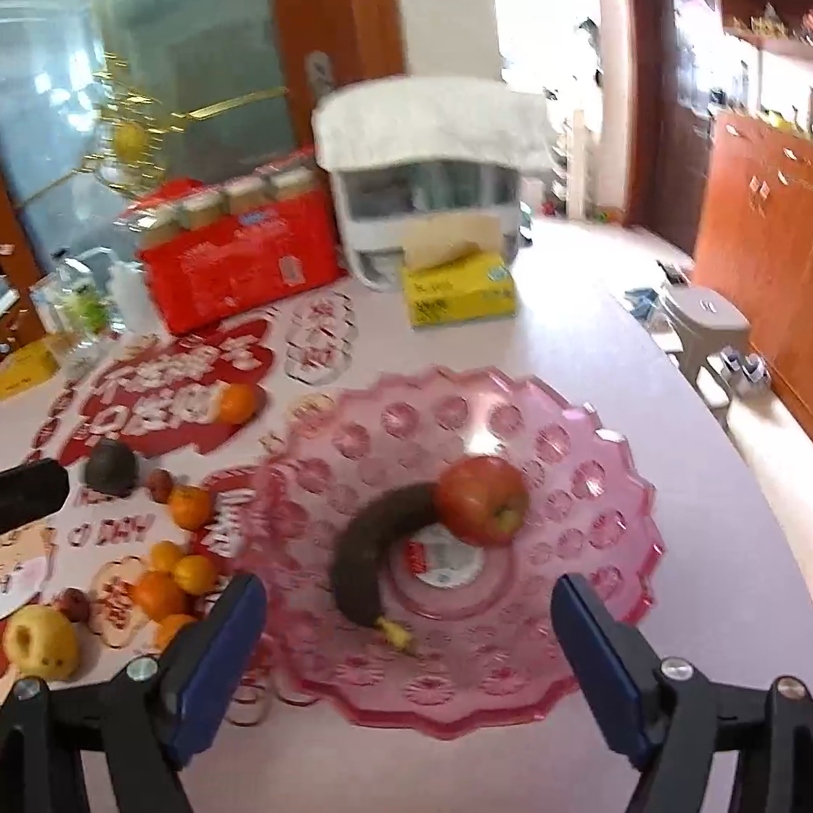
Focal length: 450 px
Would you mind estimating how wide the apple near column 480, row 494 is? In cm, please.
6.3 cm

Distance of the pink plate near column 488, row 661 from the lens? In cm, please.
24.1 cm

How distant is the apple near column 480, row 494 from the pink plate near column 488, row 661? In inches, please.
4.2 in

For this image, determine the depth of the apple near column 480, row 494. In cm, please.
28.7 cm

